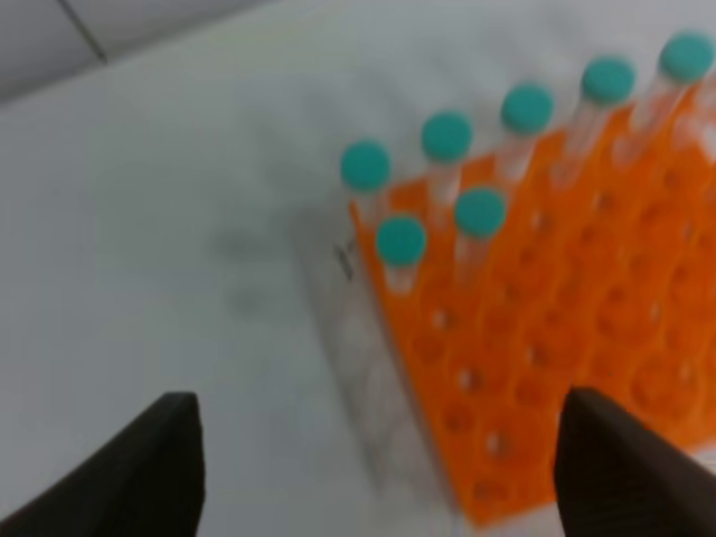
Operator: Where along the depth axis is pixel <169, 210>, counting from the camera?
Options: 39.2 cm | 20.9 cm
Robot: 39.2 cm
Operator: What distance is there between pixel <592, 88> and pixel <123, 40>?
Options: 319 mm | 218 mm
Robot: 319 mm
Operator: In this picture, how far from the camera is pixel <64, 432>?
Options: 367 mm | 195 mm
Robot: 367 mm
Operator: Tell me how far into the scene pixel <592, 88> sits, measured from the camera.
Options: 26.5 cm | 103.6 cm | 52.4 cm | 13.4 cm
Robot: 26.5 cm
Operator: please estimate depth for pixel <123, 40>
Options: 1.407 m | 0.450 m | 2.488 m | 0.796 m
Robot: 0.450 m
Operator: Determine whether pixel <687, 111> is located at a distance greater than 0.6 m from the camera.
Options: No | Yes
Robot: No
